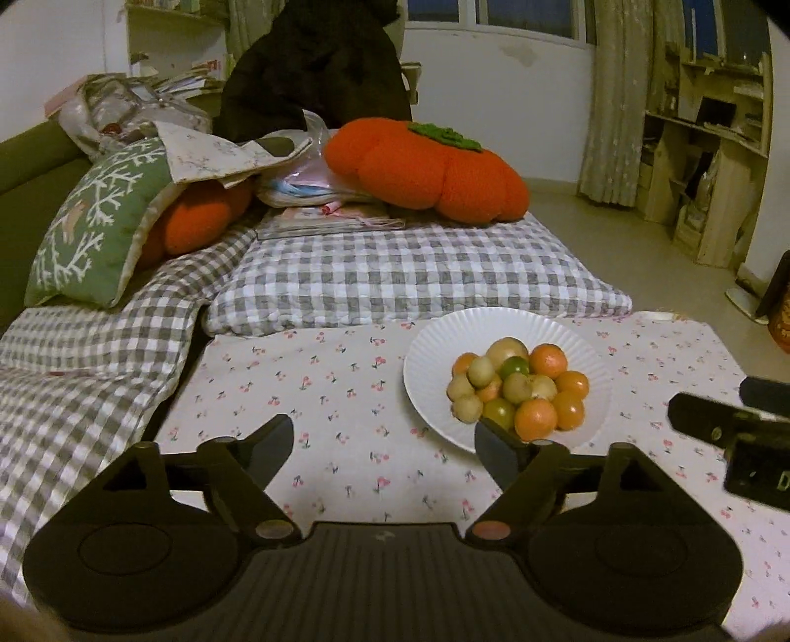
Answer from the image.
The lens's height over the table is 11.6 inches.
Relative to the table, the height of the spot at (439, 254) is 2.4 inches.
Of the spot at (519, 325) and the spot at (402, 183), the spot at (402, 183) is higher.
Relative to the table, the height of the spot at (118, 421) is 1.7 inches.
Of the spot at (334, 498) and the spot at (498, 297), the spot at (498, 297) is higher.
